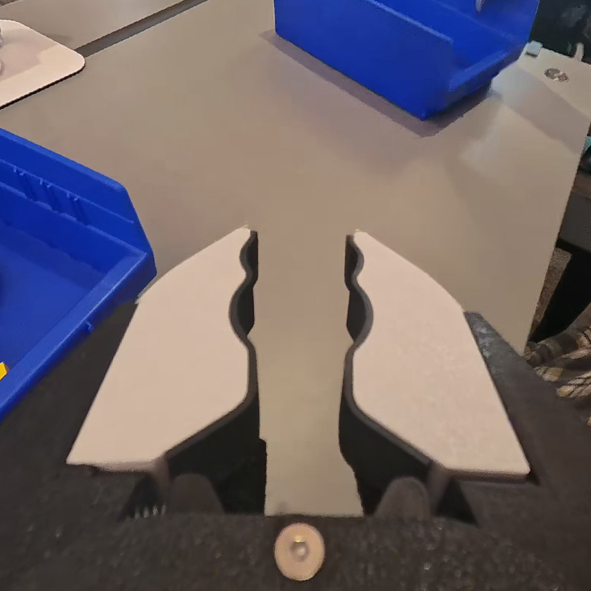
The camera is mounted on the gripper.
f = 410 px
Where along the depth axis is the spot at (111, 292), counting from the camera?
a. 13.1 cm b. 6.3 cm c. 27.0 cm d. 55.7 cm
c
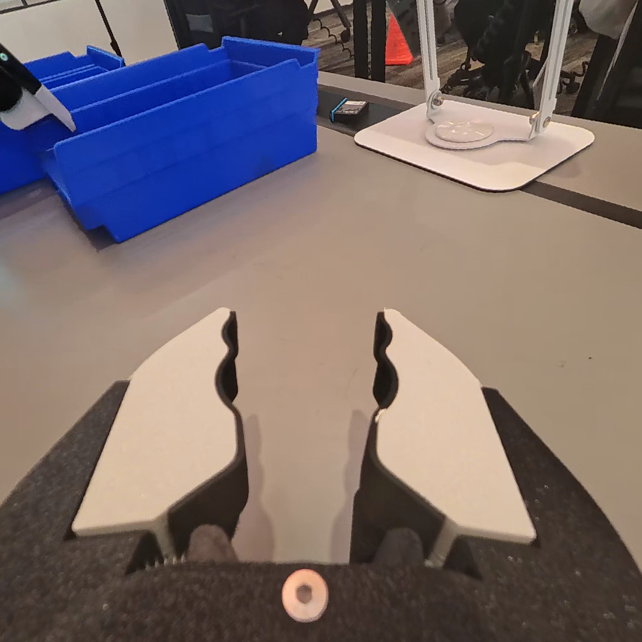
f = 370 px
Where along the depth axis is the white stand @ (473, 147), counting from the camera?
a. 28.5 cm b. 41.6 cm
b
